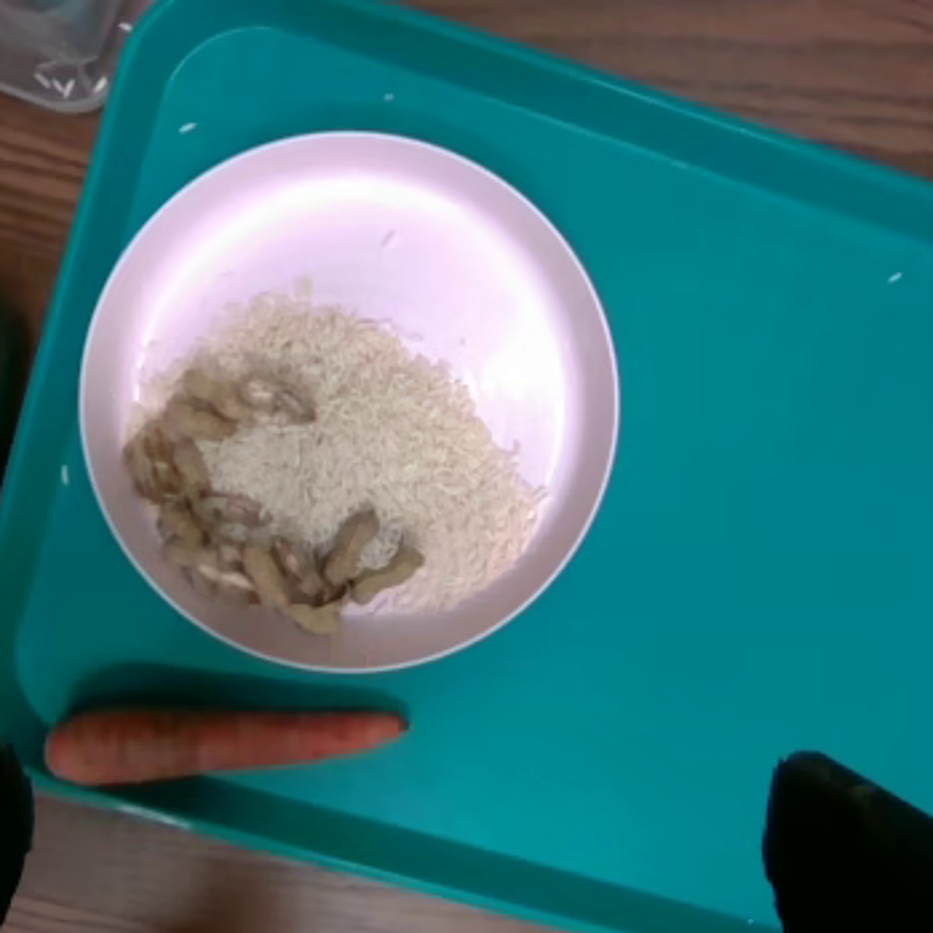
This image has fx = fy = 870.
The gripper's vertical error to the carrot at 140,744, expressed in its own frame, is 0.14 m down.
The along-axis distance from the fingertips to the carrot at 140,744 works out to 0.16 m.
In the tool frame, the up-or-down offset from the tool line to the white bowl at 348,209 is 0.02 m up.
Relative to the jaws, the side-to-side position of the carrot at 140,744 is 0.09 m to the left.
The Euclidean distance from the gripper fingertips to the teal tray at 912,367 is 0.31 m.
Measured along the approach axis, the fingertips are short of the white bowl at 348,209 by 0.25 m.
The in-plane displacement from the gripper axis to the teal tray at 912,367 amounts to 0.19 m to the right and 0.03 m down.
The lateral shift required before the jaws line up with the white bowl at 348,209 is 0.02 m to the left.
